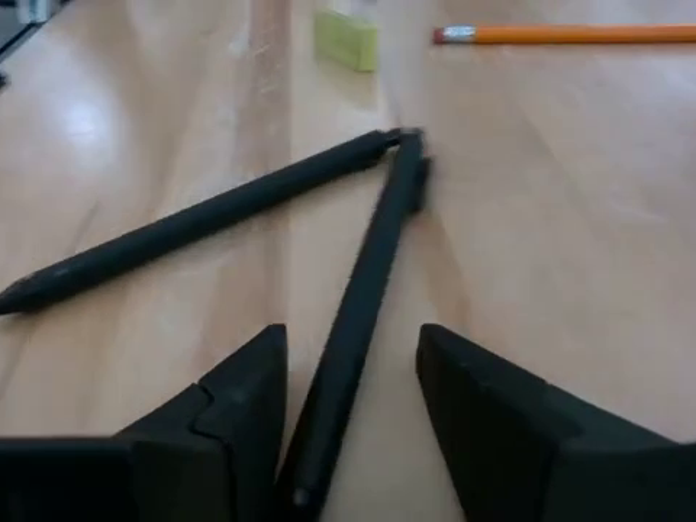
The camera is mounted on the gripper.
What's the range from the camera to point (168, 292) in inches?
4.9 inches
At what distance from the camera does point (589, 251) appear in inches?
5.4 inches
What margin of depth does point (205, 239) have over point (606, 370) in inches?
1.2 inches
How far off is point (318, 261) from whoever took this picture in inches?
5.2 inches
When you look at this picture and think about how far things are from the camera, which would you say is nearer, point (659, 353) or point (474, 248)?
point (659, 353)
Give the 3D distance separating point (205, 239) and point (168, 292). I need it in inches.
0.9 inches
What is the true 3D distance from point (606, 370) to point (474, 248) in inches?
1.8 inches
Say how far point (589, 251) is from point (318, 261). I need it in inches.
3.0 inches
